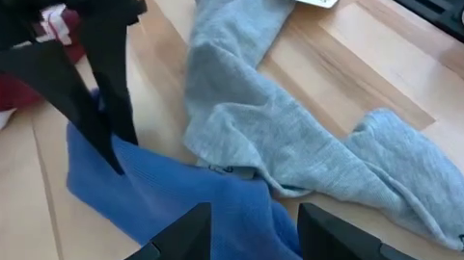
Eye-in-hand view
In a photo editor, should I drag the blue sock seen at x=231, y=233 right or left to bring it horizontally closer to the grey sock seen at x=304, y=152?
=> Right
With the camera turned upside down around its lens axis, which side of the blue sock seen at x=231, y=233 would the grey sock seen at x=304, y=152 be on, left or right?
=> Left
